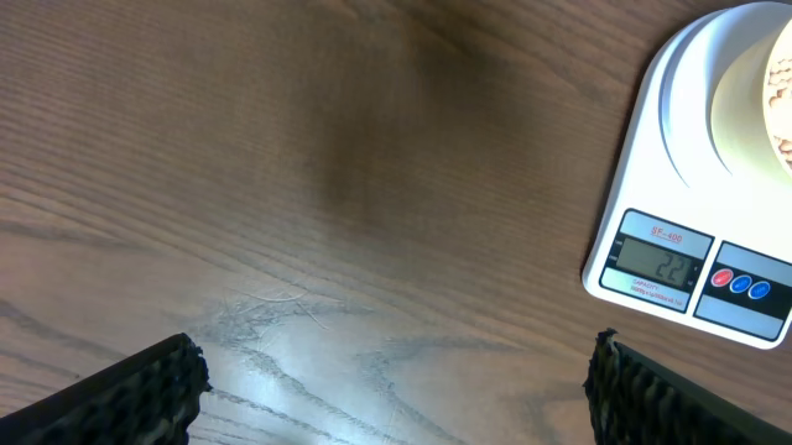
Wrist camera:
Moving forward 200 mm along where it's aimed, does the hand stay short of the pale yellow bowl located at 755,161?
Nope.
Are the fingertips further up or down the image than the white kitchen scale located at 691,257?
Down.
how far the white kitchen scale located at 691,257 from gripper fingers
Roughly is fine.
26 cm.
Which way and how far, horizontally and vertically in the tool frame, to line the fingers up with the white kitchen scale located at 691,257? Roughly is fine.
20 cm right; 7 cm down.
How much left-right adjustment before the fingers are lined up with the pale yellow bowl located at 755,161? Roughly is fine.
21 cm right.
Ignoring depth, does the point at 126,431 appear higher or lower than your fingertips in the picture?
Lower.
